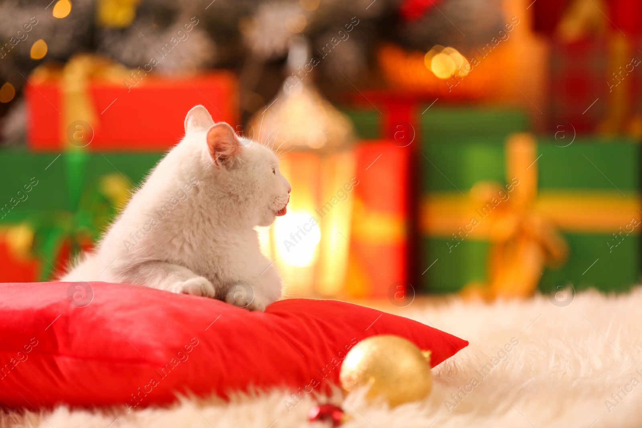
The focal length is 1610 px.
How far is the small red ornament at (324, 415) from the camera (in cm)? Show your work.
Opposite edges: (309, 411), (343, 419)
True size ≈ 3.3 cm
Size in the image = √((343 − 309)² + (419 − 411)²) = 35 px
Distance = focal length × true size ÷ size in the image = 1610 × 3.3 ÷ 35 = 151.8 cm
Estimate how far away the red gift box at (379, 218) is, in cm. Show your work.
Opposite edges: (380, 139), (374, 298)
True size ≈ 30.5 cm
Size in the image = √((380 − 374)² + (298 − 139)²) = 159 px
Distance = focal length × true size ÷ size in the image = 1610 × 30.5 ÷ 159 = 308.8 cm
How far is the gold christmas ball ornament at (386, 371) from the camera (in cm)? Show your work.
Opposite edges: (339, 375), (431, 375)
True size ≈ 8.6 cm
Size in the image = 431 − 339 = 92 px
Distance = focal length × true size ÷ size in the image = 1610 × 8.6 ÷ 92 = 150.5 cm
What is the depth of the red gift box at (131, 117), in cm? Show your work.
Opposite edges: (28, 117), (238, 110)
True size ≈ 34.5 cm
Size in the image = √((238 − 28)² + (117 − 110)²) = 210 px
Distance = focal length × true size ÷ size in the image = 1610 × 34.5 ÷ 210 = 264.5 cm
